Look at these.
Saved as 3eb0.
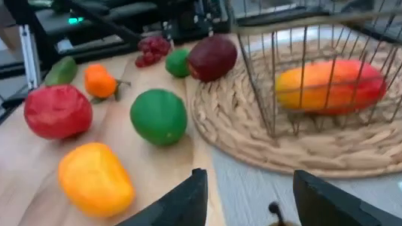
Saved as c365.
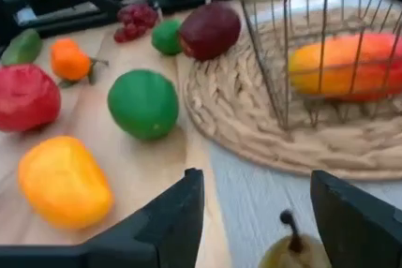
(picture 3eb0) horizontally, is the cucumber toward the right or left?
Left

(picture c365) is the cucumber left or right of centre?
Left

